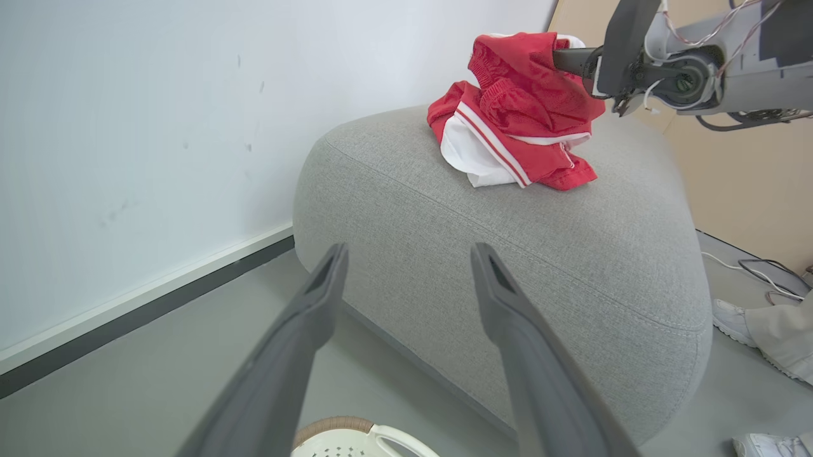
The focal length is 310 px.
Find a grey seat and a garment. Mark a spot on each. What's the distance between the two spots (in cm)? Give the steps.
Grey seat: at (594, 243), depth ≈ 32.1 cm
Garment: at (509, 124), depth ≈ 34.3 cm
Gap across the image ≈ 15.8 cm
Depth gap = 34.3 − 32.1 = 2.2 cm
Distance = √(gap across the image² + depth gap²) = √(15.8² + 2.2²) = 16.0 cm
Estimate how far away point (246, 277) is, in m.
0.59
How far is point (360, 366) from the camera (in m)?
0.51
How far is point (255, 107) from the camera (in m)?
0.46
